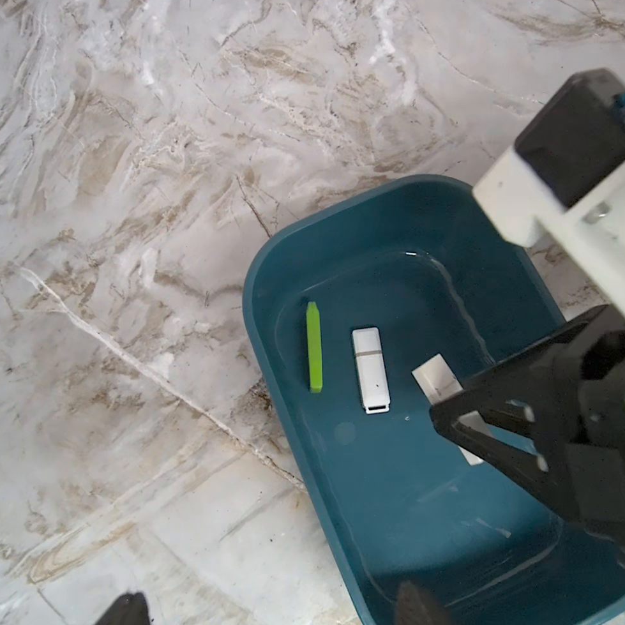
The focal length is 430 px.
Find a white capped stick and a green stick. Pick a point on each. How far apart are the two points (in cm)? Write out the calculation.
White capped stick: at (370, 369), depth ≈ 29.1 cm
Green stick: at (313, 346), depth ≈ 28.8 cm
Gap in the image plane ≈ 4.1 cm
Depth gap = 29.1 - 28.8 = 0.3 cm
Distance = √(gap in the image plane² + depth gap²) = √(4.1² + 0.3²) = 4.1 cm
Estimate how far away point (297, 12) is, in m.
0.37
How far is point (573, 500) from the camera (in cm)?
15.5
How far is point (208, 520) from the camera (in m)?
0.28
